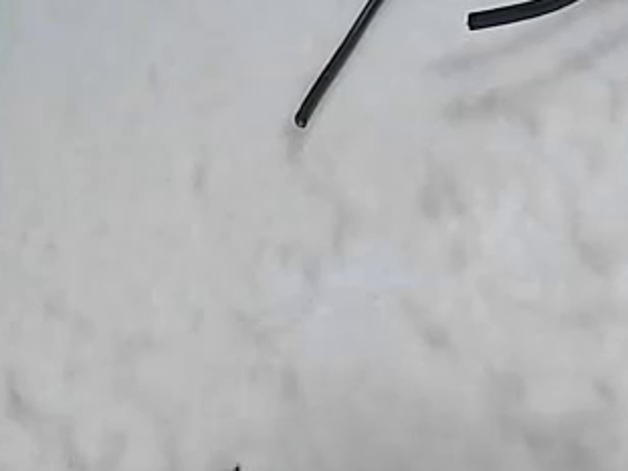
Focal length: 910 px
**Depth to point <75, 320>, please.
[1] 9.7 in [2] 5.6 in [3] 16.6 in**
1

**At what distance from the camera does point <206, 445> appear?
[1] 8.5 in [2] 4.1 in**
1

**Which has more distance from the camera: point <443, 366> or point <152, 263>?
[1] point <443, 366> [2] point <152, 263>**
2

**Let me check the distance from point <342, 142> to point <178, 403>.
[1] 0.7 in [2] 0.4 in [3] 1.6 in [4] 3.3 in**
4

**Tell me the distance from the camera to point <178, 403>.
[1] 18.6 in [2] 4.2 in [3] 8.8 in**
3

**Find the real distance, not the image one, between point <152, 263> and point <206, 445>.
[1] 3.5 in [2] 5.6 in [3] 8.9 in [4] 2.2 in**
4

**From where this photo was taken, how far away is point <342, 142>?
[1] 2.2 in [2] 6.0 in [3] 9.9 in [4] 3.6 in**
3

**Range to point <511, 108>?
[1] 9.5 in [2] 45.8 in [3] 4.3 in [4] 20.8 in**
1

